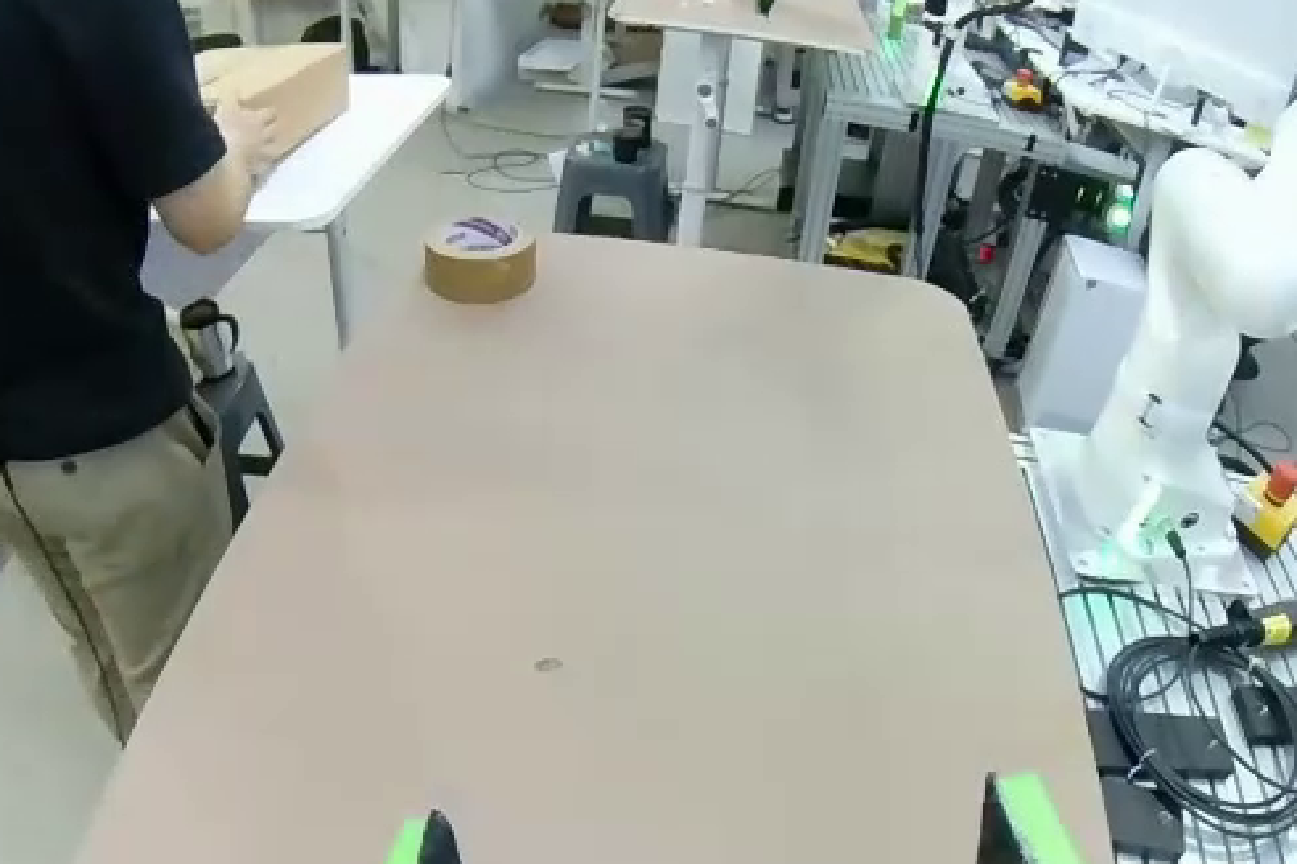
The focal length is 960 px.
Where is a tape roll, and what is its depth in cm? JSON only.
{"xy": [482, 262], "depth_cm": 86.7}
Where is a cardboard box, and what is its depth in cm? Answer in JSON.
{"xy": [299, 80], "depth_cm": 117.3}
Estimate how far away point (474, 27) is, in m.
3.51
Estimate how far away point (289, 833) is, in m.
0.49
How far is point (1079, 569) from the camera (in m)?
0.90
